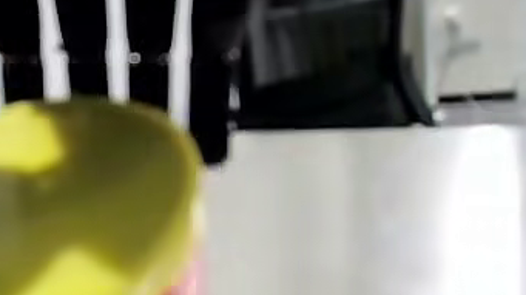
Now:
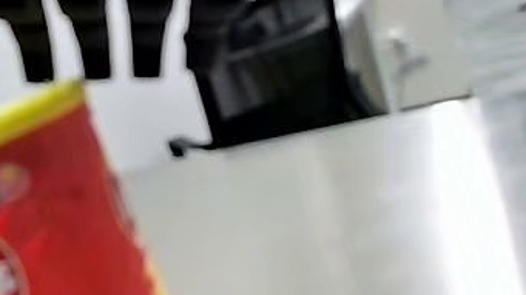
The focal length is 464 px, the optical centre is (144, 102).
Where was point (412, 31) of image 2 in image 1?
[470, 11]
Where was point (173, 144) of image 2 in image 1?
hidden
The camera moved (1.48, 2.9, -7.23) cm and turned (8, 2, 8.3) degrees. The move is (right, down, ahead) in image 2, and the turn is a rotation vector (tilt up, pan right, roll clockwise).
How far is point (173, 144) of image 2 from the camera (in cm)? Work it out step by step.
Same point in image 1: hidden, so can't triangulate
Depth: about 127.8 cm
